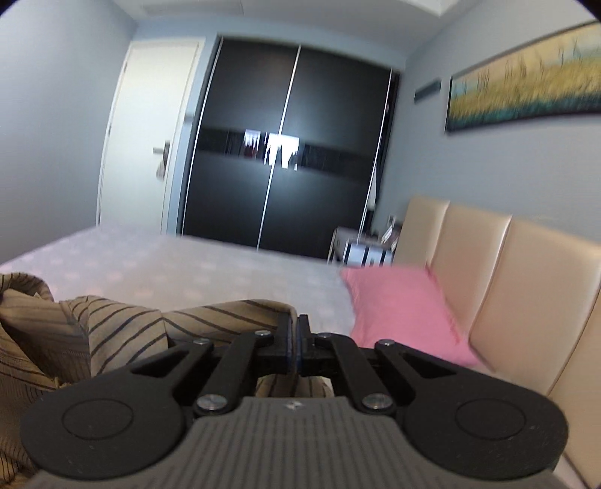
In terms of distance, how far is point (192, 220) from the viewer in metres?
2.586

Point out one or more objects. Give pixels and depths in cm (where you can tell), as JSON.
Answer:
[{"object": "pink pillow", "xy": [402, 305], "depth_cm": 92.7}, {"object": "beige padded headboard", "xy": [507, 286], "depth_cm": 75.5}, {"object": "striped garment", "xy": [113, 324]}, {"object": "black sliding wardrobe", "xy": [289, 151], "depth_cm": 250.0}]

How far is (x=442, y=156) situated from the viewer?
1525 millimetres

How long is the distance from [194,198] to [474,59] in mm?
2565

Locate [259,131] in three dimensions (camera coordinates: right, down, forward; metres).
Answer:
(-0.364, -1.070, 2.435)

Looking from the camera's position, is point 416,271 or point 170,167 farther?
point 170,167

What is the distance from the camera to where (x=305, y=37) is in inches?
81.43

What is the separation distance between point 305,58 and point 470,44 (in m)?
1.594

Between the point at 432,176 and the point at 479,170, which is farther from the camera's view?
the point at 432,176

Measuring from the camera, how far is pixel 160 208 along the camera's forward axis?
2.450 meters

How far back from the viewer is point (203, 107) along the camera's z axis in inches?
91.07

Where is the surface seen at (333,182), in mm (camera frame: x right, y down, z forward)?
(332, -606, 2596)

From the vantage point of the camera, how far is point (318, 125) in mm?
2434

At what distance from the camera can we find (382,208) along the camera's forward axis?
2.479m

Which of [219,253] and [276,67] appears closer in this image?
[219,253]

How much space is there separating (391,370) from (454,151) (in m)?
1.695

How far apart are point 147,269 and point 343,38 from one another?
100.68 inches

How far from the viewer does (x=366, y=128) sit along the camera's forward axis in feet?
8.055
